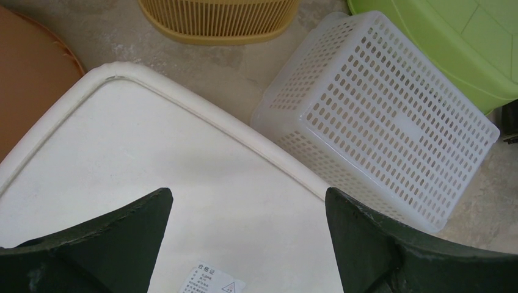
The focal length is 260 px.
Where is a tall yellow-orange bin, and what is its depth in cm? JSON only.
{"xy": [212, 22], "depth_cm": 34.0}
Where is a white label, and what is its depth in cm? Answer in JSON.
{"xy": [207, 280], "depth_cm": 21.4}
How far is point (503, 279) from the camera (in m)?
0.045
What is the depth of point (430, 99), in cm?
36.5
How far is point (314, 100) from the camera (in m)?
0.325
